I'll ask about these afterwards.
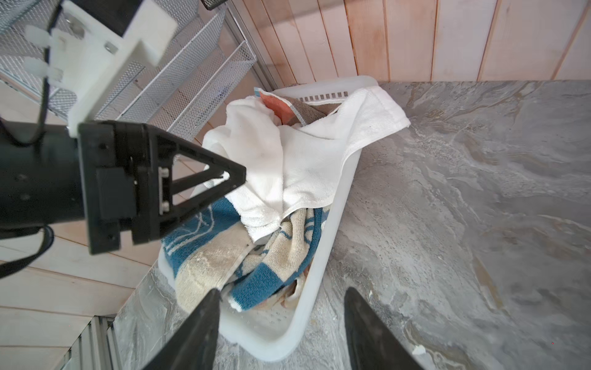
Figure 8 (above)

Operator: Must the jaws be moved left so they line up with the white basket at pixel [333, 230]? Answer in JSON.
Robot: {"result": false}
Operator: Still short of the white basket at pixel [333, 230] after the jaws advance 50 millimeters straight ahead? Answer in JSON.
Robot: {"result": true}
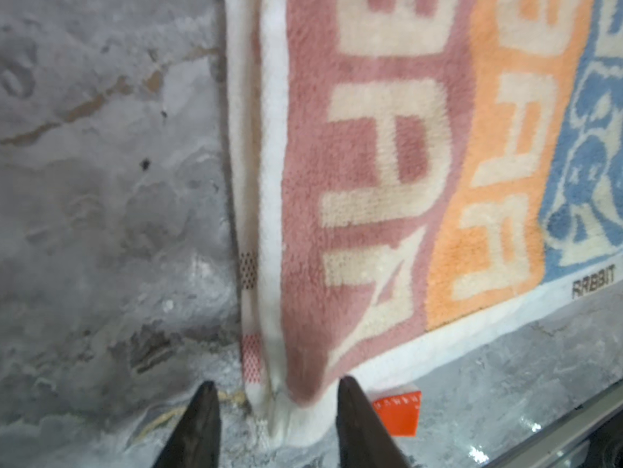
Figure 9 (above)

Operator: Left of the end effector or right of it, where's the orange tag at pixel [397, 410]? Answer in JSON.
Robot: {"result": "right"}
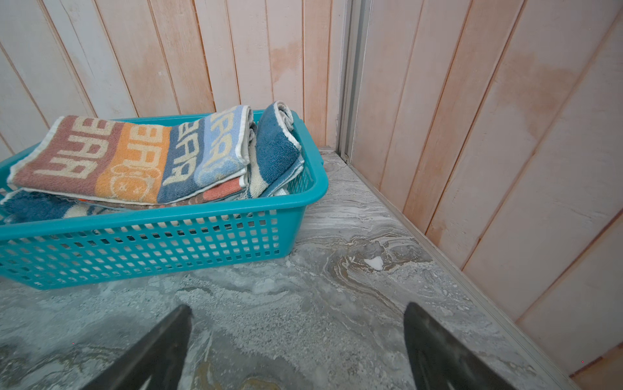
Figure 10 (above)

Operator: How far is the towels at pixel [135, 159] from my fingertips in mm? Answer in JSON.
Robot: {"result_mm": 311}
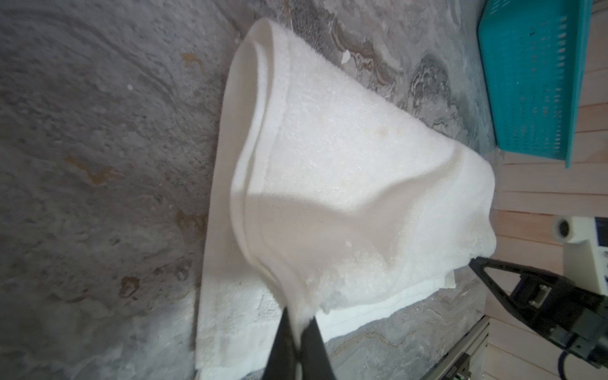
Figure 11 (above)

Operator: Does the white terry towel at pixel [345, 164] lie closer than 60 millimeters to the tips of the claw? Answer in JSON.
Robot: {"result": false}
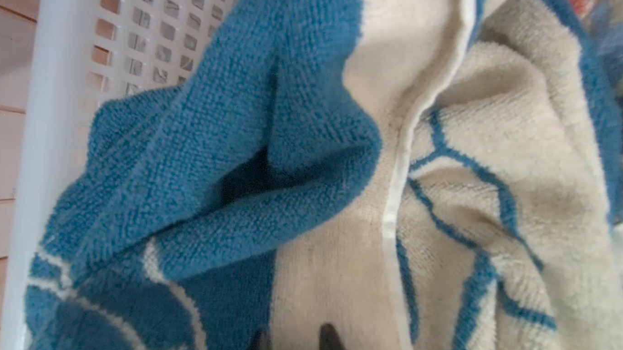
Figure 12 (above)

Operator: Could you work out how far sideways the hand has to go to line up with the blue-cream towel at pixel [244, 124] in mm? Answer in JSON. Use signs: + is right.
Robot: {"right_mm": -14}
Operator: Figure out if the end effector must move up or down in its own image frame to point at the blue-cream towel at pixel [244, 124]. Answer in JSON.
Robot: {"result": "up"}
